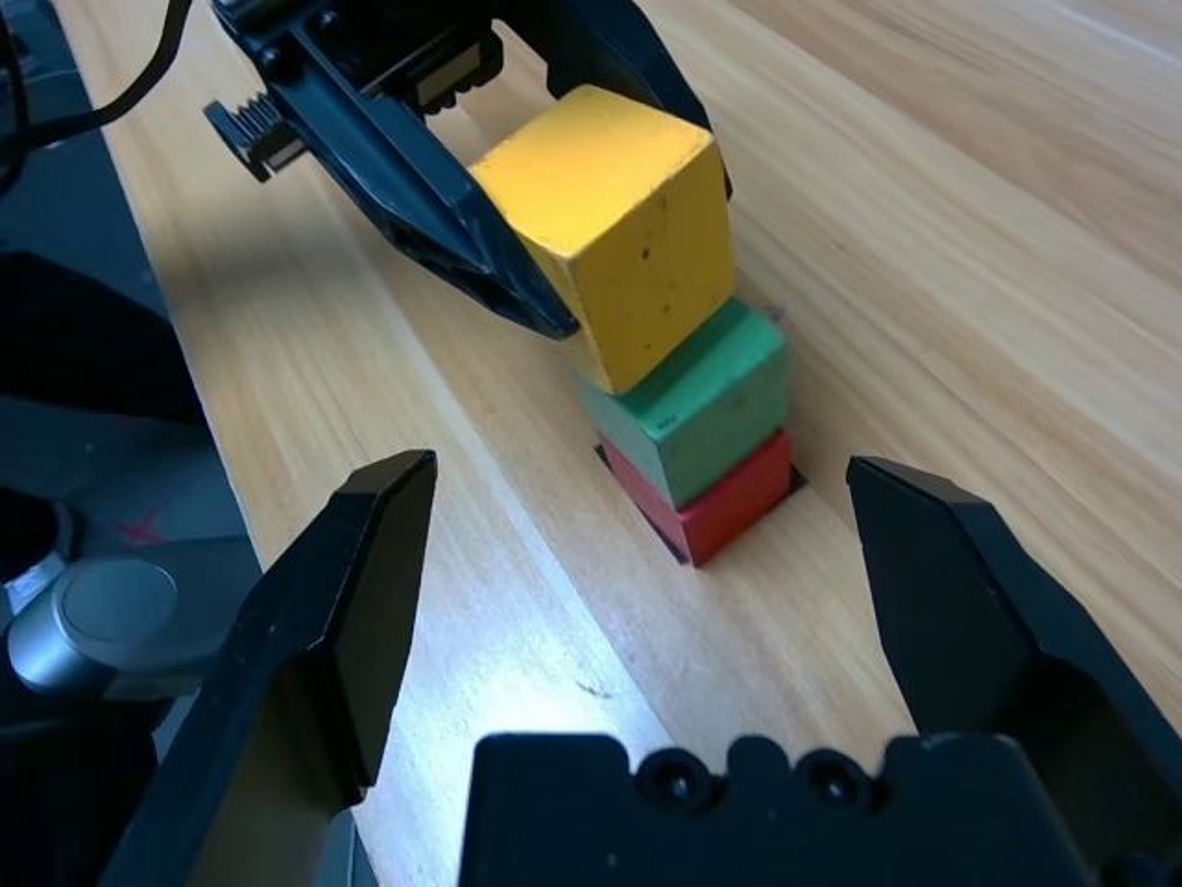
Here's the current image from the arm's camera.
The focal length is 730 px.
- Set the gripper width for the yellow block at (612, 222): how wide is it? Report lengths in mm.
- About 42 millimeters, judging by the image.
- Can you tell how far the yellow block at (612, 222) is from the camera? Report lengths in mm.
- Approximately 134 millimeters.
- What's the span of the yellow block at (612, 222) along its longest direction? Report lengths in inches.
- 2.3 inches or so.
